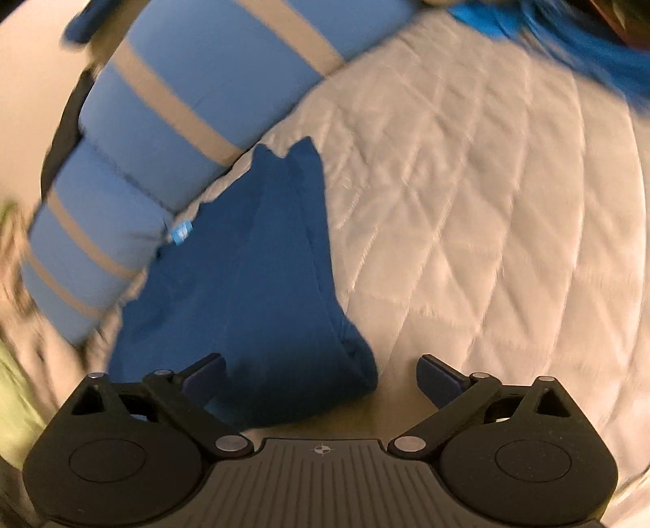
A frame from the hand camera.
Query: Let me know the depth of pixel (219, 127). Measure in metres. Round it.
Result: 0.42 metres from the camera.
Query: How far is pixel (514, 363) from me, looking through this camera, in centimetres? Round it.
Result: Its depth is about 13 centimetres.
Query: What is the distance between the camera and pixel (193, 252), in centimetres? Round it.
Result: 40 centimetres, roughly.
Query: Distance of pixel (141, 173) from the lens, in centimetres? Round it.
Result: Maybe 48 centimetres.
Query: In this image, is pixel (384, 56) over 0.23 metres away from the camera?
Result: Yes
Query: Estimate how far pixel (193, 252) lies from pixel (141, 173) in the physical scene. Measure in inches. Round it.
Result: I'd say 9 inches.
